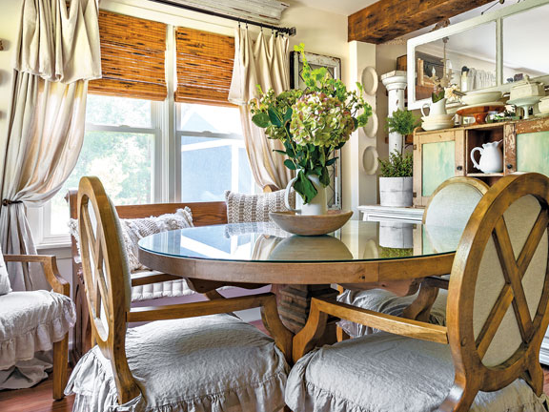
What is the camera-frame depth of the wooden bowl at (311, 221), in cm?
168.8
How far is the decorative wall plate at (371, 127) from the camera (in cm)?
436.7
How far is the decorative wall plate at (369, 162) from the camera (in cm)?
434.8
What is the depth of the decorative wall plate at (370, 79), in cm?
435.9
